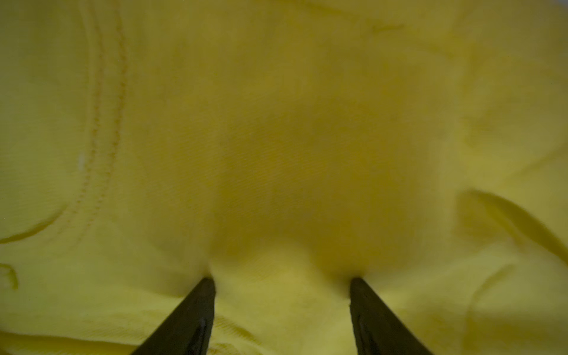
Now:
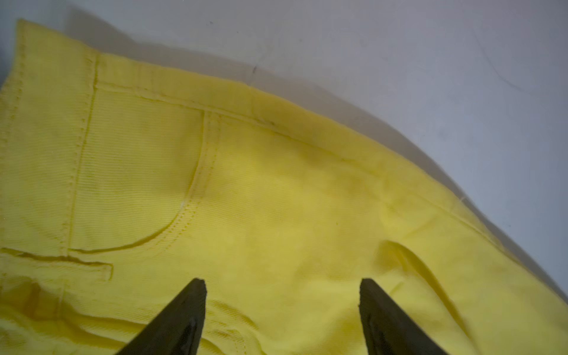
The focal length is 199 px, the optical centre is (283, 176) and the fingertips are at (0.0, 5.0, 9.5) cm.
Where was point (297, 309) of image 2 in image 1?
[318, 314]
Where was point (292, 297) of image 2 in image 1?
[309, 297]
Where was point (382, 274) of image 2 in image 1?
[473, 253]
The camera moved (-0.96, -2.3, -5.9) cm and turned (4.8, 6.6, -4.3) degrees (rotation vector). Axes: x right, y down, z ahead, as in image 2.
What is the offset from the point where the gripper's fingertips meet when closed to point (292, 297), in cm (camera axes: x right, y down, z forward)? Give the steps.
Match in image 1: (309, 297)
Lens distortion: small, but non-square pixels can throw off triangulation
Depth by eye ≈ 15.2 cm
Right of the camera ≈ 0.7 cm
Down from the camera ≈ 8.7 cm
Offset = (right, down, depth) − fingertips = (0.7, 8.7, 15.2) − (0.0, 5.0, 9.5) = (0.7, 3.7, 5.7) cm
Would closing now pinch that exact spot? no
